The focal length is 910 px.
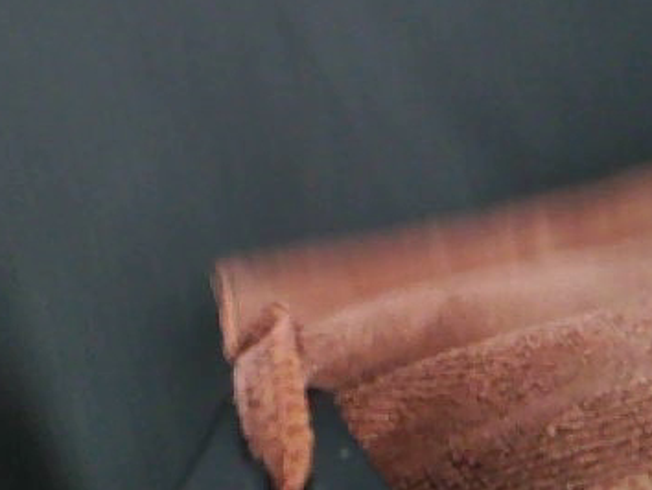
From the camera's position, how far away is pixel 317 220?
1.338ft

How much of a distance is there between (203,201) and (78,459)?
0.125 m

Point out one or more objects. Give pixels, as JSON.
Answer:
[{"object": "towel", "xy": [570, 371]}]

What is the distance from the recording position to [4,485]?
0.353 m

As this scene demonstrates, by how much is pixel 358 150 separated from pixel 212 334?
0.112 meters

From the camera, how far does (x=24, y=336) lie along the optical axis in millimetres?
382

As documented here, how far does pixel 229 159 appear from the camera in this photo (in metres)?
0.422

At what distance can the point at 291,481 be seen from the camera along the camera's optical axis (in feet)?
0.311

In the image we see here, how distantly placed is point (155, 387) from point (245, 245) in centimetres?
7.4

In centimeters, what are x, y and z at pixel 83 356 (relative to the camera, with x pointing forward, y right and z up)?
(37.7, -10.1, -4.7)

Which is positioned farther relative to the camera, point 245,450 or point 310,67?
point 310,67

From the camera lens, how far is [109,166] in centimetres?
42.2

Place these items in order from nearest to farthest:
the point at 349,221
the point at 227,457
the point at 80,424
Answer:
1. the point at 227,457
2. the point at 80,424
3. the point at 349,221

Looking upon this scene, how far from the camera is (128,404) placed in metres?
0.367

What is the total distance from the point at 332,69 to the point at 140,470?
210 mm

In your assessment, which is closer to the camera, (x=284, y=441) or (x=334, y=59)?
(x=284, y=441)

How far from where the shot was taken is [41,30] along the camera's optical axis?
0.463m

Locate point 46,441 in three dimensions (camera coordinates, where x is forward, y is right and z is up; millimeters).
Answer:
(361, -112, -78)
